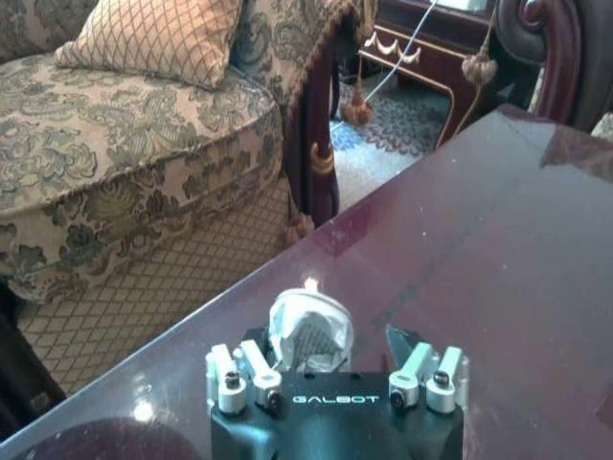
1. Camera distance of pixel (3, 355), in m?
0.549 m
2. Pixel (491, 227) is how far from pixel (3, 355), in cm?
78.5 cm
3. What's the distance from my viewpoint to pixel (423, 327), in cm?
24.3 cm
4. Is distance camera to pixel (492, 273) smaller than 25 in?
Yes
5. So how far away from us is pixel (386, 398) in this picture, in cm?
12.3 cm
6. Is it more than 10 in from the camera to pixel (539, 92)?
Yes
